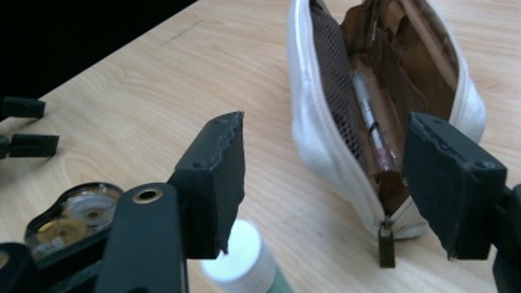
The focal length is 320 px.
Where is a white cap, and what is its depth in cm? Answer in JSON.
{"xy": [256, 267], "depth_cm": 13.7}
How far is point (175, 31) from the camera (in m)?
0.513
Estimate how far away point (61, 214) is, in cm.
23.8
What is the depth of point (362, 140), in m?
0.206
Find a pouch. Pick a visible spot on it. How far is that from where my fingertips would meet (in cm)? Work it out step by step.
Where the fingertips would meet: at (323, 134), depth ≈ 11.2 cm
Pouch: at (390, 46), depth ≈ 26.2 cm
Forward = object depth - fingertip depth = 26.2 - 11.2 = 15.0 cm
Right of the fingertips ≈ 6.7 cm
Down from the fingertips ≈ -6.4 cm
Straight-line distance = sqrt(forward^2 + right^2 + down^2) = sqrt(15.0^2 + 6.7^2 + (-6.4)^2) = 17.6 cm
